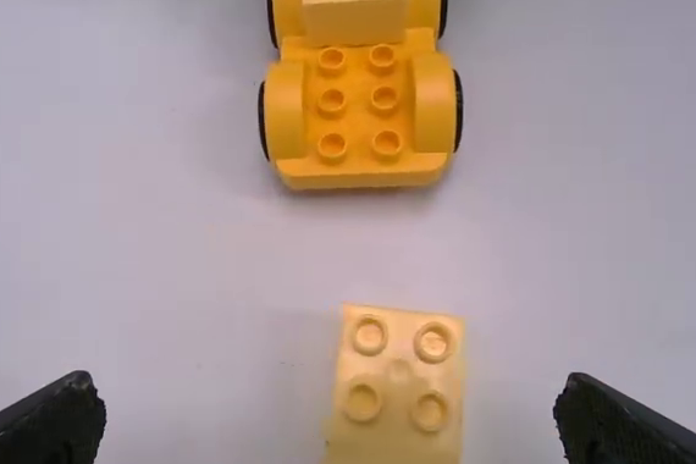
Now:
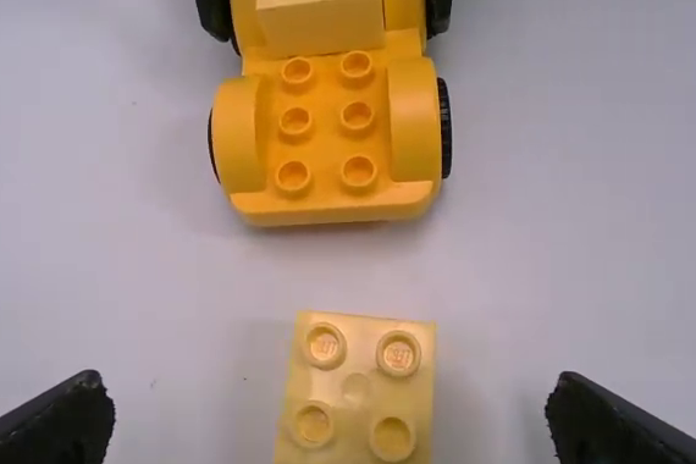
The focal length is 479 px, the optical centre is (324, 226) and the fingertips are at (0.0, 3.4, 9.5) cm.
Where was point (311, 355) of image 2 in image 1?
[359, 343]
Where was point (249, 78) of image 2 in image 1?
[292, 63]
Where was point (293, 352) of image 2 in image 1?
[342, 340]
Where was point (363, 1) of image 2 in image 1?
[393, 3]
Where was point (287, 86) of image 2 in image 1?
[323, 70]
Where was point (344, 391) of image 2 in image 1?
[388, 373]
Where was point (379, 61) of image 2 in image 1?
[401, 53]
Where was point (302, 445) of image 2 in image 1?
[353, 418]
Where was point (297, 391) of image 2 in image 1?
[347, 373]
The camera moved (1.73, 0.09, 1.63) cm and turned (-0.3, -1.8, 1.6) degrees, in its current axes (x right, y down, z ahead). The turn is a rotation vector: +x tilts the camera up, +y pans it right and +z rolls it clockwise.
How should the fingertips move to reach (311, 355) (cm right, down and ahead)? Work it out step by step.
Same point in image 1: (359, 343)
Lens distortion: small
Without the rotation = (359, 343) rotated by (0.3, 1.8, -1.6) degrees = (377, 339)
Shift in x = 377 - 311 = 66 px
Pixels from centre = 377 - 324 = 53 px
Depth = (focal length · move right - pixels from centre · move ahead) / shift = (479 · 1.73 - 53 · 1.63) / 66 = (828.67 - 86.39) / 66 = 742.28 / 66 = 11.2 cm
Right of the camera = (x - centre x) · depth / focal length = (311 - 324) · 11.2 / 479 = -0.3 cm
Down from the camera = (y - centre y) · depth / focal length = (355 - 226) · 11.2 / 479 = 3.0 cm
From the fingertips = (right, down, depth) - fingertips = (-0.3, 3.0, 11.2) - (0.0, 3.4, 9.5) = (-0.3, -0.4, 1.7) cm
Between the fingers? no
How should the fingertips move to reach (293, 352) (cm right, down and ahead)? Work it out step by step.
Same point in image 1: (342, 340)
Lens distortion: small
Without the rotation = (342, 340) rotated by (0.3, 1.8, -1.6) degrees = (360, 337)
Shift in x = 360 - 293 = 67 px
Pixels from centre = 360 - 324 = 36 px
Depth = (focal length · move right - pixels from centre · move ahead) / shift = (479 · 1.73 - 36 · 1.63) / 67 = (828.67 - 58.68) / 67 = 769.99 / 67 = 11.5 cm
Right of the camera = (x - centre x) · depth / focal length = (293 - 324) · 11.5 / 479 = -0.7 cm
Down from the camera = (y - centre y) · depth / focal length = (352 - 226) · 11.5 / 479 = 3.0 cm
From the fingertips = (right, down, depth) - fingertips = (-0.7, 3.0, 11.5) - (0.0, 3.4, 9.5) = (-0.7, -0.4, 2.0) cm
Between the fingers? no
